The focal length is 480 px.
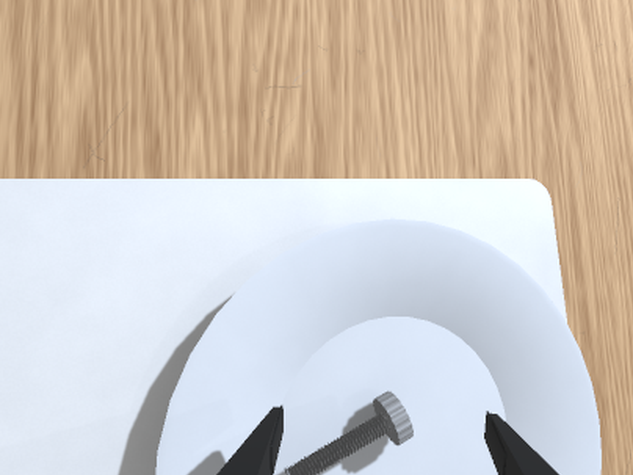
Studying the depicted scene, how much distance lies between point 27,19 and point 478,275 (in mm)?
208

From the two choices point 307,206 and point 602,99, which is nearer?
point 307,206

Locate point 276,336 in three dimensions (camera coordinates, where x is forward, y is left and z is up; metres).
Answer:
(0.186, 0.015, -0.037)

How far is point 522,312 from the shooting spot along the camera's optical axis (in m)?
0.213

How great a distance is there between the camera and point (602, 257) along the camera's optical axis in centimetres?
24.4

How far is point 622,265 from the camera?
247 millimetres

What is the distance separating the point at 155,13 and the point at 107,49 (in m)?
0.025

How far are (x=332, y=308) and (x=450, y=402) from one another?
0.068 meters

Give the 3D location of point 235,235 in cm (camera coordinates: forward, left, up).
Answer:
(19.8, 3.3, 0.1)

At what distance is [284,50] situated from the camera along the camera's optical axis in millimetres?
213

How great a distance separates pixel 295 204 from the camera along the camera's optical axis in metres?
0.205

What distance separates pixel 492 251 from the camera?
0.210m

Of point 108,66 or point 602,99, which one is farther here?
point 602,99

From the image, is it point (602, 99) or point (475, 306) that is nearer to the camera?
point (475, 306)

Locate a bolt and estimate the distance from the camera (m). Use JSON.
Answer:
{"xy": [361, 436], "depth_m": 0.184}

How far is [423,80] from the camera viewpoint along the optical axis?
0.229 meters

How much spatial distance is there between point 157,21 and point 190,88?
0.031 metres

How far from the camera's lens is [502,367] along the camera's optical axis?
0.702ft

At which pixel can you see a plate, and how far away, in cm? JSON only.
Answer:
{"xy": [372, 342], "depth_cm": 20.3}
